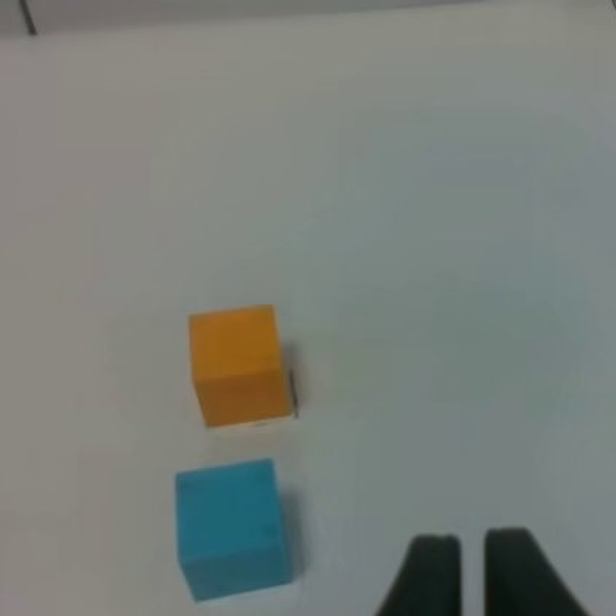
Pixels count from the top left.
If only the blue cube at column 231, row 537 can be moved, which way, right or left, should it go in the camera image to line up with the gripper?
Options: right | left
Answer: right
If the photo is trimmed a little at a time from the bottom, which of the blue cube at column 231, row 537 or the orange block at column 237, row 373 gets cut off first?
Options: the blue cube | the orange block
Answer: the blue cube
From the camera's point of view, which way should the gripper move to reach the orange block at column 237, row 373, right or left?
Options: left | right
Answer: left
